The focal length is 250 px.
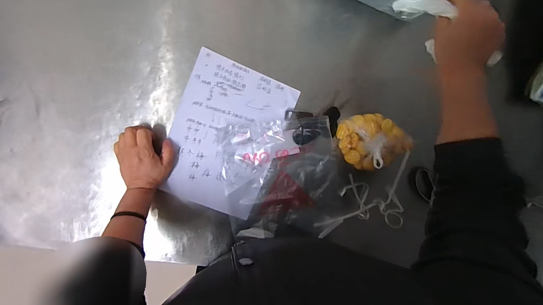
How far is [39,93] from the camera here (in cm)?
42.9

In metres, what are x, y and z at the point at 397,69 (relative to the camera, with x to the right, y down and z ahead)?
(0.261, -0.171, 0.509)

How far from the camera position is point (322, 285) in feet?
1.641

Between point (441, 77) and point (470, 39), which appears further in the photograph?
point (441, 77)

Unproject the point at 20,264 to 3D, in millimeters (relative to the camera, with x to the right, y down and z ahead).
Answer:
(-1397, 624, 1384)

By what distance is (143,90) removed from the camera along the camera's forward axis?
0.443 metres

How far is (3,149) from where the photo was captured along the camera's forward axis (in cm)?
43.3

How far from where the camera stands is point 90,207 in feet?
1.500

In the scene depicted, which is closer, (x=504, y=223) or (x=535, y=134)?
(x=504, y=223)

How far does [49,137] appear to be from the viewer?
442 millimetres

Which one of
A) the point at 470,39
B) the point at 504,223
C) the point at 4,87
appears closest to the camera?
the point at 504,223

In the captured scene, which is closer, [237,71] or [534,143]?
[237,71]

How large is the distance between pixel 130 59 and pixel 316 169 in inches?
15.52

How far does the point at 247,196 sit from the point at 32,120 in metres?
0.400

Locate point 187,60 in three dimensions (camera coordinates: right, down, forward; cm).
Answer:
(-16.0, -17.5, 47.1)

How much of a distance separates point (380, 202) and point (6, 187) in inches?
27.33

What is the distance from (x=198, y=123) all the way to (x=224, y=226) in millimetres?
203

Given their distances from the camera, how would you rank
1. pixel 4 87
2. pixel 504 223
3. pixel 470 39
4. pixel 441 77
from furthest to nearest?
1. pixel 4 87
2. pixel 441 77
3. pixel 470 39
4. pixel 504 223

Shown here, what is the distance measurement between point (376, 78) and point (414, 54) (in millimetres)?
87

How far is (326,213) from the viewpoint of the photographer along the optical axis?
0.494m

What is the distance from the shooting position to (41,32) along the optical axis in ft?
1.371

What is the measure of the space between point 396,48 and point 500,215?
0.354 meters

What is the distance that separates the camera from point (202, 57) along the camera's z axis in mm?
435
